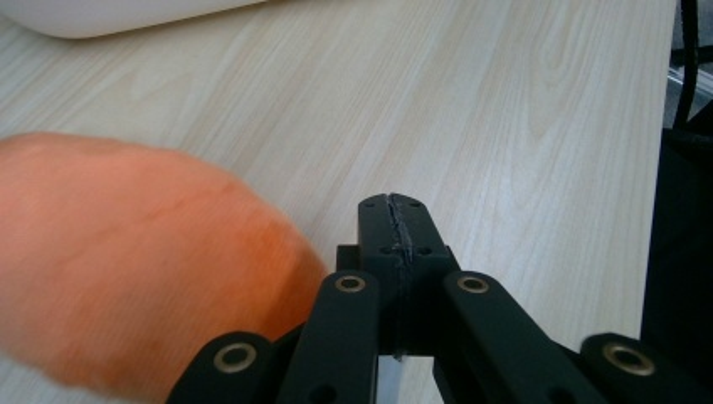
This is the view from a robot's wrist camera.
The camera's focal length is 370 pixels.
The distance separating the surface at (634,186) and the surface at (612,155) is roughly 0.02m.
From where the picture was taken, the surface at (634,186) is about 0.19m away.
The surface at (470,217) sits 0.17m from the camera.
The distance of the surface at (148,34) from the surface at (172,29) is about 0.01m.
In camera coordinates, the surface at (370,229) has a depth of 0.09m.
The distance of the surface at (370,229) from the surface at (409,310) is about 0.02m.
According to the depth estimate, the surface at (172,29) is 0.18m from the camera.
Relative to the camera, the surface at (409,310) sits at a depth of 0.08m.
